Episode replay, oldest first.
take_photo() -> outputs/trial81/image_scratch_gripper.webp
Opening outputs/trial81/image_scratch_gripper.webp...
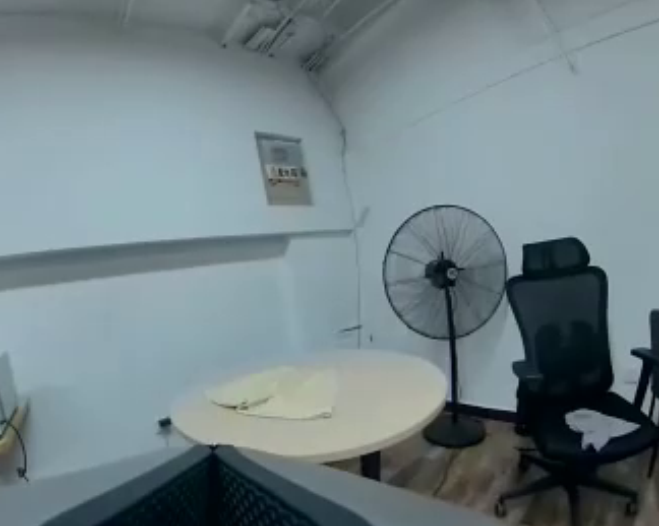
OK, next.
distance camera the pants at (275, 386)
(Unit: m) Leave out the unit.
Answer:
1.04
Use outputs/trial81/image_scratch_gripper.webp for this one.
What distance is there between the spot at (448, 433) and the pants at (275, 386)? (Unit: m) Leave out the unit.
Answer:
1.49
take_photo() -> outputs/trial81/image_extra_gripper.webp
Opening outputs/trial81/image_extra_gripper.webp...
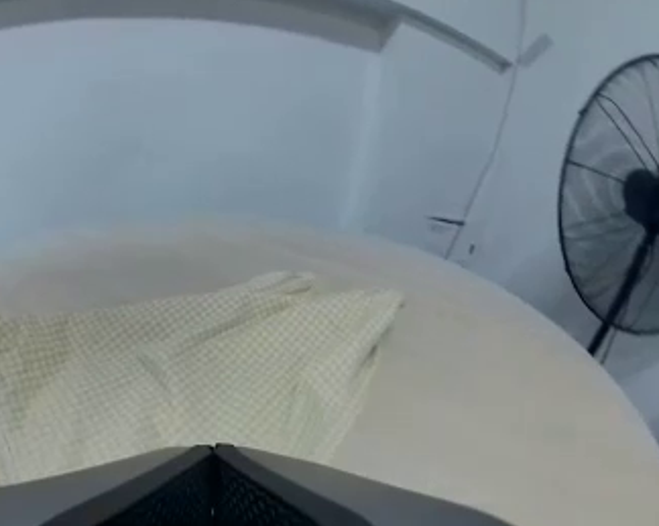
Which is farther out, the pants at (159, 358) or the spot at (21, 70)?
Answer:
spot at (21, 70)
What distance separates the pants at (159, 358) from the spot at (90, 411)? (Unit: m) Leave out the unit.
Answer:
0.07
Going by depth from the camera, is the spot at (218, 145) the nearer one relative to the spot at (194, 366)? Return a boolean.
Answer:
False
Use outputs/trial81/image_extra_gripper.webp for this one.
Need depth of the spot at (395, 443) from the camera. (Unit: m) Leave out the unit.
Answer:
0.21
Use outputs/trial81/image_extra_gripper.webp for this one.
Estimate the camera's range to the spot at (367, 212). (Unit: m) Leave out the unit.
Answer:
1.32
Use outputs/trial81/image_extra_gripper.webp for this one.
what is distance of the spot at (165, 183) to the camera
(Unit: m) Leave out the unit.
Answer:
0.95
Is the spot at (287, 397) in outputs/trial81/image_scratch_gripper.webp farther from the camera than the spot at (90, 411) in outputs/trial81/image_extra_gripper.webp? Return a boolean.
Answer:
True
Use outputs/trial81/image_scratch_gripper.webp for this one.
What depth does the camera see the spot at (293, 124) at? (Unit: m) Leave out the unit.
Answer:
2.35
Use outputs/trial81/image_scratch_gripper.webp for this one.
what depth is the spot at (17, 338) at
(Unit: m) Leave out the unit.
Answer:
0.94
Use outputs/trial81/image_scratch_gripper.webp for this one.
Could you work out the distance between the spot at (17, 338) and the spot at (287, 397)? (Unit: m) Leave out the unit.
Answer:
1.35
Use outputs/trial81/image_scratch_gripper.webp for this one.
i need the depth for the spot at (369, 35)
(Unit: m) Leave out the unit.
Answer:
2.34
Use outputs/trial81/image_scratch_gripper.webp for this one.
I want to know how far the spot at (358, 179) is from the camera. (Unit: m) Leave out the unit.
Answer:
2.63
